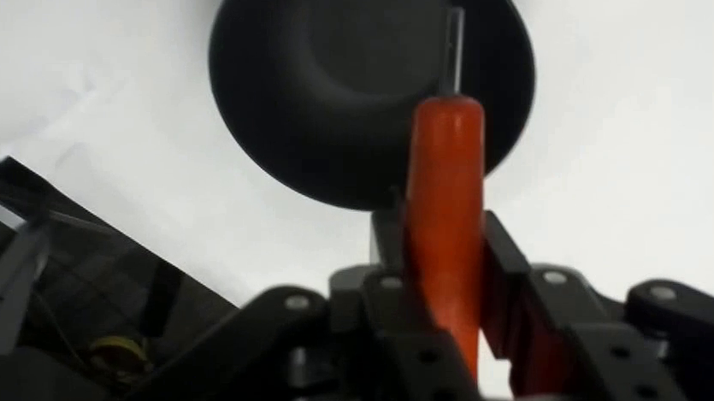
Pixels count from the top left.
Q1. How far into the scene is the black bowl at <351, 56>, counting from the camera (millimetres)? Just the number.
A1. 394

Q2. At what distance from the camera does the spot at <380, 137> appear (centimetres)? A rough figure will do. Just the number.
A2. 41

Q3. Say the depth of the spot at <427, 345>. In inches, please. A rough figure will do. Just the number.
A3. 4

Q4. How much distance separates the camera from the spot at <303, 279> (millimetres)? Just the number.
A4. 540

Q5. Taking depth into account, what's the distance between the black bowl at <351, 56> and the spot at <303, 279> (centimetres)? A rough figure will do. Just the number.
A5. 22

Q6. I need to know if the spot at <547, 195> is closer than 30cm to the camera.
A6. no

